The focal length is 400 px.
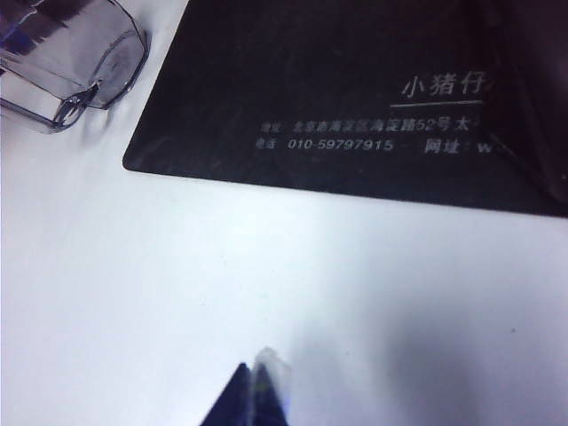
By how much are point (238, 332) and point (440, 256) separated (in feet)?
0.25

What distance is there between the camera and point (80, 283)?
0.21 metres

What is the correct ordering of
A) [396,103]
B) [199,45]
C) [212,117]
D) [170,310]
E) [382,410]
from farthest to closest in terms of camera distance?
1. [199,45]
2. [212,117]
3. [170,310]
4. [396,103]
5. [382,410]

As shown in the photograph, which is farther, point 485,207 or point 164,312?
point 164,312

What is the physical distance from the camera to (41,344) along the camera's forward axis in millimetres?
215

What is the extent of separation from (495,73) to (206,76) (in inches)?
5.64

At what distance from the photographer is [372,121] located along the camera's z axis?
14.6 cm

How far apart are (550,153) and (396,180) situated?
0.142 ft

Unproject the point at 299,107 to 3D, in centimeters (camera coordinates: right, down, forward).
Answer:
(0.4, -4.3, 16.9)

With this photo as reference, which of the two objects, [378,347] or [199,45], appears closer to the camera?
[378,347]

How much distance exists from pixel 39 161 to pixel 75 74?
0.10 meters

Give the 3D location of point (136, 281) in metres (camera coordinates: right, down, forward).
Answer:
(-0.072, 0.033, 0.191)

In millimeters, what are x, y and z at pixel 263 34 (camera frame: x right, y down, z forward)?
(-13, -88, 200)

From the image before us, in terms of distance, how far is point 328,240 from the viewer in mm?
141

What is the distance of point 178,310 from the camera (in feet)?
0.55

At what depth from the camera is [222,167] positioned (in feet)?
0.60

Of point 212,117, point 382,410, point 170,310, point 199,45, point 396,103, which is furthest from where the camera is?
point 199,45

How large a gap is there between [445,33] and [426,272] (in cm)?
8.4

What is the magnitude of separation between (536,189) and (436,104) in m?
0.04

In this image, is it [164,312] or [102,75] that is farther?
[102,75]

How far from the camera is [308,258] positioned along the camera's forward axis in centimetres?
14.3

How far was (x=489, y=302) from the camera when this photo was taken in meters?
0.11

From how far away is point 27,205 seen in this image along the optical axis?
0.930 ft
